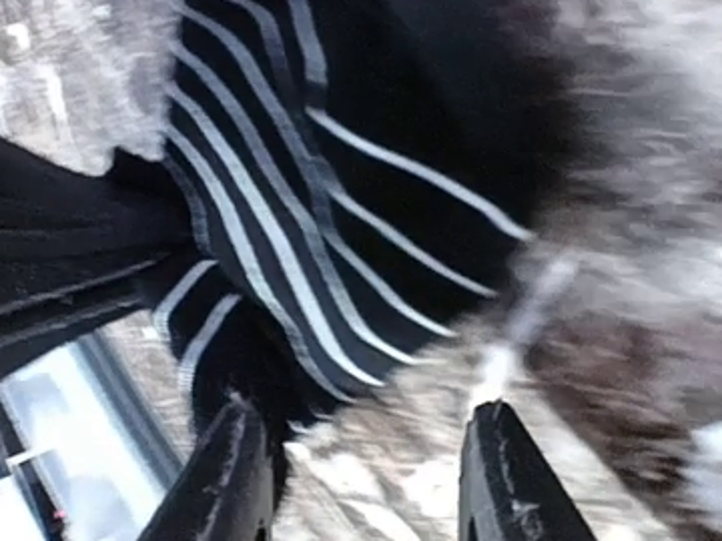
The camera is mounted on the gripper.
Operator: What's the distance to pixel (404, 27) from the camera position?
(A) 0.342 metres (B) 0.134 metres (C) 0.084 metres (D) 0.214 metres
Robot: C
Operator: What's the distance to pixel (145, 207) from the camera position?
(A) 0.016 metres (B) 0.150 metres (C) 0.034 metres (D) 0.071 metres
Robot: B
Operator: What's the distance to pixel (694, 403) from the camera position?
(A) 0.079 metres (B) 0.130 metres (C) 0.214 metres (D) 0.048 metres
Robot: A
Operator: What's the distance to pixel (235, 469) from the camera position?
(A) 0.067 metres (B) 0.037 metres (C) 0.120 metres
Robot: A
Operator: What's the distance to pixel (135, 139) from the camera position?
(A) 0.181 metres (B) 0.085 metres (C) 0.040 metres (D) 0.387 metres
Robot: A
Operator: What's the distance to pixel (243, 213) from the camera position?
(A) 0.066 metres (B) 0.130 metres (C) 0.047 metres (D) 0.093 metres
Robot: B
